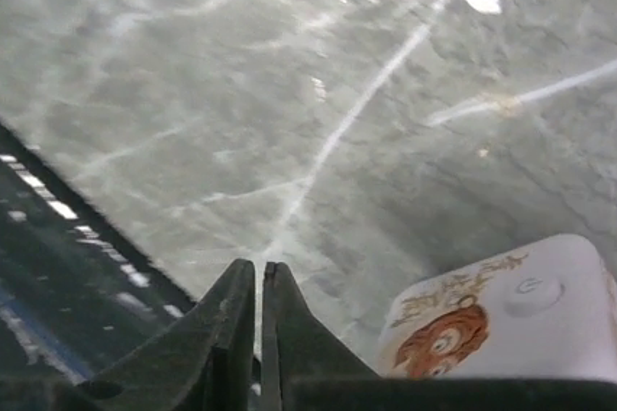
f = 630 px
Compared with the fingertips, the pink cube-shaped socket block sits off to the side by 5.9 centimetres right.
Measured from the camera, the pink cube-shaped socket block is 13.8 centimetres away.
